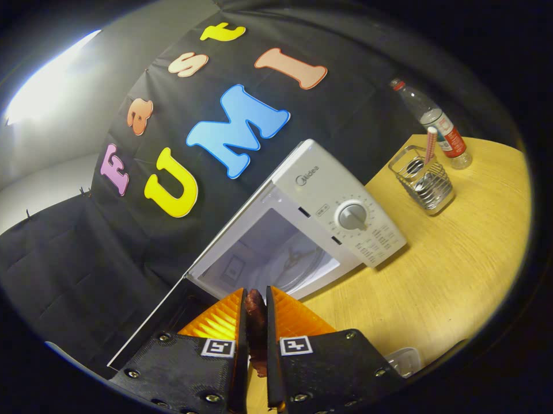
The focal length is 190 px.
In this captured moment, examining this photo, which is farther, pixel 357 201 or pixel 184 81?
pixel 184 81

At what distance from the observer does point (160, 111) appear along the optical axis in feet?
2.179

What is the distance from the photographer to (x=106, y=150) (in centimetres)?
79.3

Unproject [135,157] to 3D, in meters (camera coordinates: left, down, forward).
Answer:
(0.727, -0.314, 0.758)

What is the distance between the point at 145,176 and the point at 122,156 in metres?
0.274

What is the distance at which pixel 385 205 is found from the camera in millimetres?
390

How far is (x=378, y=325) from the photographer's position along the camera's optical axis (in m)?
0.175

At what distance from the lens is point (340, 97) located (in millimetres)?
531

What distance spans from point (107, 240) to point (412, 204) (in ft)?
4.614

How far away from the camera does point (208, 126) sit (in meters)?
0.642

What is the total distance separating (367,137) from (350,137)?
0.062m

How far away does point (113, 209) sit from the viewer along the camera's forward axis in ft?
2.826

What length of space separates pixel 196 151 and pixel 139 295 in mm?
911

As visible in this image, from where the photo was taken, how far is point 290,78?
542 millimetres

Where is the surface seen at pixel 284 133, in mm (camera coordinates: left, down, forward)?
(-32, -292, 606)

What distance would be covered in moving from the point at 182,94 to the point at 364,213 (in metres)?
0.882

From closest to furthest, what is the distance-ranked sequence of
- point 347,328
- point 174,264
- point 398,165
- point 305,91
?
1. point 347,328
2. point 398,165
3. point 305,91
4. point 174,264

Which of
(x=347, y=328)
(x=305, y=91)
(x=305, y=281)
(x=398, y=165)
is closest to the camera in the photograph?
(x=347, y=328)

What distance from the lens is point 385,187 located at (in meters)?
0.443

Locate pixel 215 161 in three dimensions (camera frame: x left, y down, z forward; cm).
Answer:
(23.2, -20.2, 68.0)

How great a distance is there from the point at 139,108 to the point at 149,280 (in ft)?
3.667

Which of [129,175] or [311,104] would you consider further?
[129,175]

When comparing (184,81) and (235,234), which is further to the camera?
(184,81)
